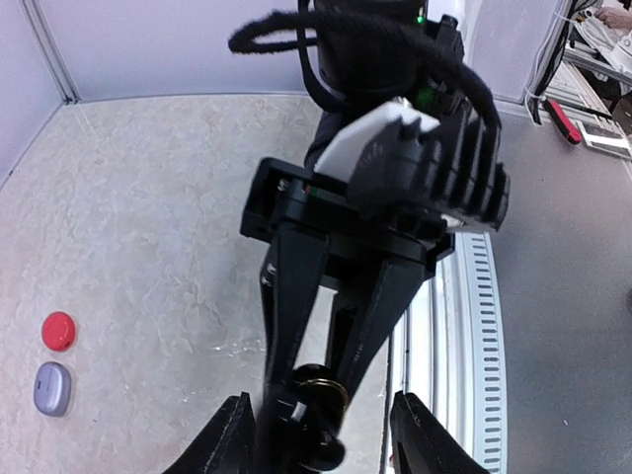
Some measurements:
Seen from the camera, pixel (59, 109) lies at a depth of 617 millimetres.
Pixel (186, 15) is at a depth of 519 millimetres.
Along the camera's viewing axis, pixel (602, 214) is 429 millimetres out.
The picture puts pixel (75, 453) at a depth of 262 millimetres.
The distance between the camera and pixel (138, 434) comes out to 283 millimetres.
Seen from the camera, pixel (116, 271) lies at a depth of 386 millimetres.
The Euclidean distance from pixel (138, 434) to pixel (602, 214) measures 699 millimetres.
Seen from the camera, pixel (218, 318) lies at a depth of 357 millimetres.
